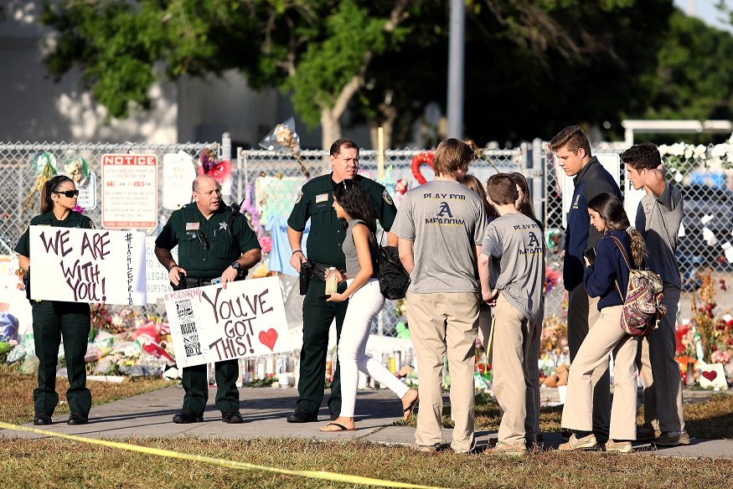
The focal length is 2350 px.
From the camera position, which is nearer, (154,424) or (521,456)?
(521,456)

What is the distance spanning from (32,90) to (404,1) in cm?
1517

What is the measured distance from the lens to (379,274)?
15.0 m

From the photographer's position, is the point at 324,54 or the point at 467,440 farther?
the point at 324,54

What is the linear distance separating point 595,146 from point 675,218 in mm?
8209

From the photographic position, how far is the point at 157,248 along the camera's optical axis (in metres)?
16.5

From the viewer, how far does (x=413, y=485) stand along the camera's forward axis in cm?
1198

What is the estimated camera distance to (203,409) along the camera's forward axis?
54.5ft

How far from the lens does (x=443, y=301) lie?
1371 cm

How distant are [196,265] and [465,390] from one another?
3239 mm

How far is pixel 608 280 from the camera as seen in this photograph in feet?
45.2

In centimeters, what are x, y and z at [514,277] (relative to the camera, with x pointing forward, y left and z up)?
(1373, -87, -19)

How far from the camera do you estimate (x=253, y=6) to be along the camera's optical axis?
150ft

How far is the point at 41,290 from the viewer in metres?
16.3

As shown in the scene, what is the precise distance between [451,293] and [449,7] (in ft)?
119

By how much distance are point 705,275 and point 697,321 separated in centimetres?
66

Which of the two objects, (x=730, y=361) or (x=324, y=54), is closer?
(x=730, y=361)

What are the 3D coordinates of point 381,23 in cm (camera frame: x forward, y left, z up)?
(4631, -30, 435)

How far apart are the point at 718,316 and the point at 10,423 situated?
8.31 m

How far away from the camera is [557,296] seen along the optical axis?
22.9 m

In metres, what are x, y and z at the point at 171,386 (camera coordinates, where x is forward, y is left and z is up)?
(20.53, 1.71, -1.24)

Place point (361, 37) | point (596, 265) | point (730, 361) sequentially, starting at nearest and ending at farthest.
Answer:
point (596, 265) < point (730, 361) < point (361, 37)

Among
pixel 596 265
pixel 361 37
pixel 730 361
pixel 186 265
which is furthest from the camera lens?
pixel 361 37
